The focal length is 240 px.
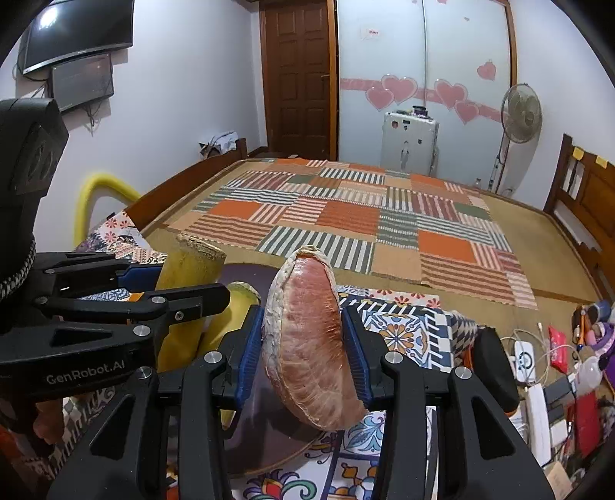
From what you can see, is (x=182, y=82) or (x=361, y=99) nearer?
(x=182, y=82)

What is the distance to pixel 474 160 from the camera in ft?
4.773

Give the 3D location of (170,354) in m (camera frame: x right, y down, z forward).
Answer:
(-0.078, 0.060, 0.119)

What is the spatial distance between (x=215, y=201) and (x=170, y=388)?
2.879ft

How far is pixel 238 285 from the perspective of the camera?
0.622 feet

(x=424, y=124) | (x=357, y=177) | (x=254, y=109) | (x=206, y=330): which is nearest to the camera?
(x=206, y=330)

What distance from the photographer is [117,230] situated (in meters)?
0.583

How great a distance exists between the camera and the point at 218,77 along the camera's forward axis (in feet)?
5.254

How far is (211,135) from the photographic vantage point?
1.789 metres

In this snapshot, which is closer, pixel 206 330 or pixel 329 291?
pixel 329 291

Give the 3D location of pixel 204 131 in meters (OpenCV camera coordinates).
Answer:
(-0.809, -1.041, 1.689)

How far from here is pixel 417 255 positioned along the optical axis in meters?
0.562

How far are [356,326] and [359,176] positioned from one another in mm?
1004

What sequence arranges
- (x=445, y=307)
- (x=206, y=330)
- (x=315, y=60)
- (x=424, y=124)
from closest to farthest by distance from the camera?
1. (x=206, y=330)
2. (x=445, y=307)
3. (x=424, y=124)
4. (x=315, y=60)

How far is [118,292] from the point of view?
24.0cm

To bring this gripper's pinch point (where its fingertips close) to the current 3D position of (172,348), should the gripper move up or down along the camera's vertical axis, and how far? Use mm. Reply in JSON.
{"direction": "down", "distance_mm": 19}

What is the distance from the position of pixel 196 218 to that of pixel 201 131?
1344 millimetres

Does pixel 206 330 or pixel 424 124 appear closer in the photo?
pixel 206 330

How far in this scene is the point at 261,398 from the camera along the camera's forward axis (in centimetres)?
14.0

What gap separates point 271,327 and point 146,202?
849mm

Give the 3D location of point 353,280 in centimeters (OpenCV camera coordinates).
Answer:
(11.6, 5.4, 50.9)

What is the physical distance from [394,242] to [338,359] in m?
0.562

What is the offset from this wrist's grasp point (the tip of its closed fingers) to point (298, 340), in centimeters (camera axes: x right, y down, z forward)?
(-0.2, 0.1, -2.9)

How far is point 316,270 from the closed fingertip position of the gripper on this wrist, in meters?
0.032

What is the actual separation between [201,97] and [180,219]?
143.9 centimetres

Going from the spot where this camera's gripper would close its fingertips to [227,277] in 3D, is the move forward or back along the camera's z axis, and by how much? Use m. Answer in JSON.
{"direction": "forward", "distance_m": 0.095}

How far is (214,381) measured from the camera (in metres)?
0.068
